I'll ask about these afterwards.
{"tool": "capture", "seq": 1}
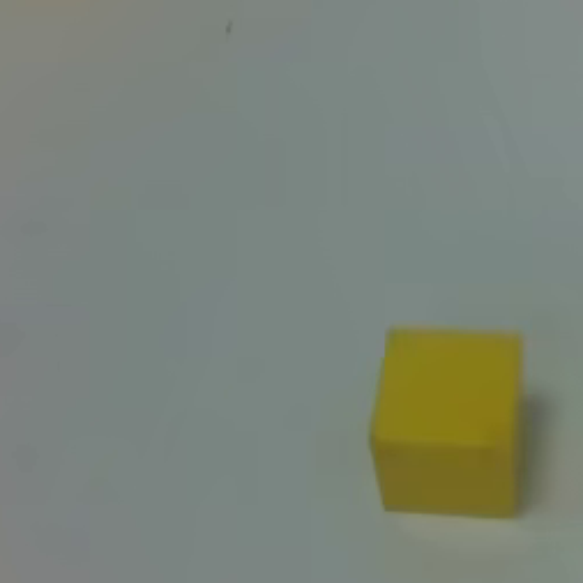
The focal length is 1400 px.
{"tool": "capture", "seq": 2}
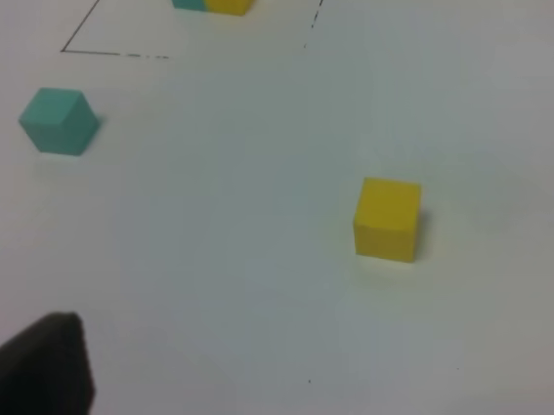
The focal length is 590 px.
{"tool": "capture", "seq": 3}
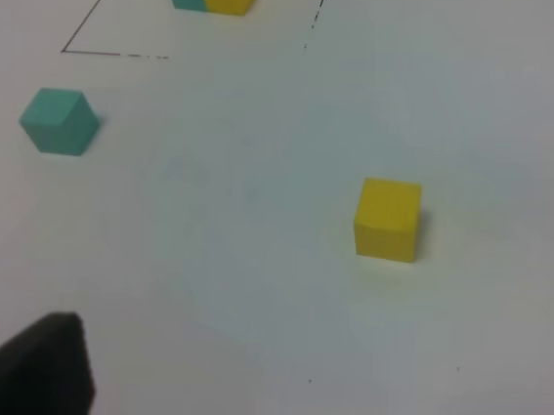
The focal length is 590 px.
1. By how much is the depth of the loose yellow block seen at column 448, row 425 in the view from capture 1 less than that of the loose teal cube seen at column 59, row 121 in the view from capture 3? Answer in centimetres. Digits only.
8.6
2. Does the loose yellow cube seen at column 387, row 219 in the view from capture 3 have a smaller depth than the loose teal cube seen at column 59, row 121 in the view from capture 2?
Yes
